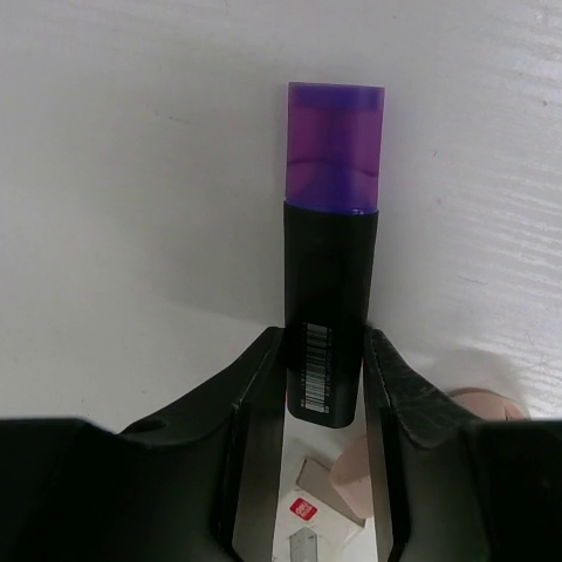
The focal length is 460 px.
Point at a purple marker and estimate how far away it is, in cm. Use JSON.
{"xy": [334, 120], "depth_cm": 11.4}
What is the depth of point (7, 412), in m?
0.197
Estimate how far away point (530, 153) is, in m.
0.123
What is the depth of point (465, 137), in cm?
12.5
